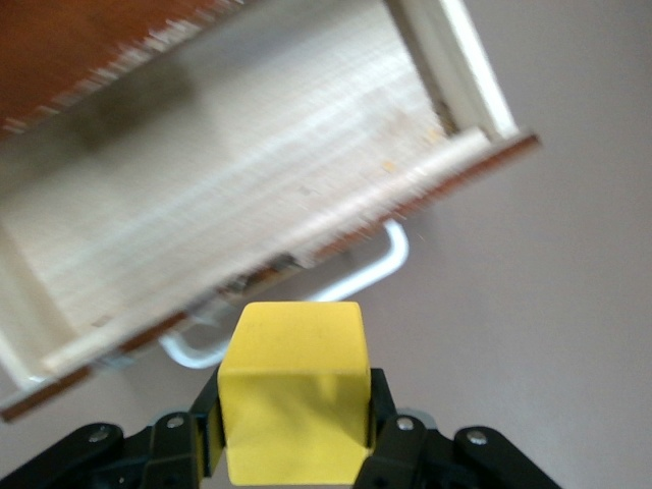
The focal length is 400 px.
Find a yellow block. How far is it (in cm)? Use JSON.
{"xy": [295, 377], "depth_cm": 12.6}
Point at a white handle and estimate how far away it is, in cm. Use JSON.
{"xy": [186, 356], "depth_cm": 39.3}
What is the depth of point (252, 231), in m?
0.270
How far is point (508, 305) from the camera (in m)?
0.410
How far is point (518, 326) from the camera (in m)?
0.413
